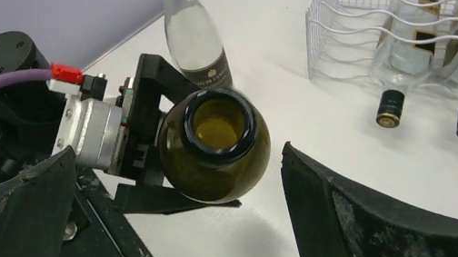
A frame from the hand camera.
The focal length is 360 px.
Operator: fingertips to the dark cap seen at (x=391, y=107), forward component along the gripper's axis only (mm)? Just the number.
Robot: 225
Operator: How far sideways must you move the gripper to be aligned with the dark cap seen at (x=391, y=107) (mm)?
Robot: 274 right
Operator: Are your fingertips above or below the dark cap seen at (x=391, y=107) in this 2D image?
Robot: below
